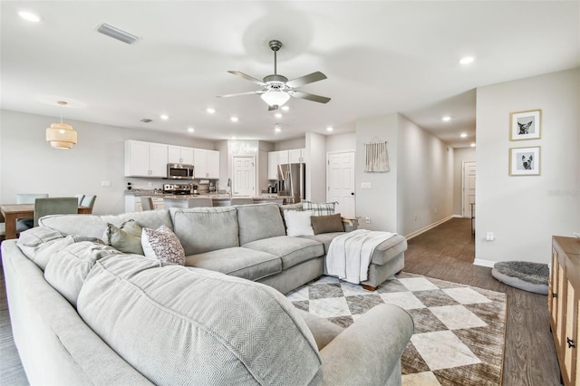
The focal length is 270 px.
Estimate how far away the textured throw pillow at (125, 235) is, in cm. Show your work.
Endpoints: (103, 237), (141, 237)
Actual size ≈ 26.2 cm
Size in pixels = 141 - 103 = 38 px
Depth = focal length × actual size / size in pixels = 270 × 26.2 / 38 = 186.2 cm
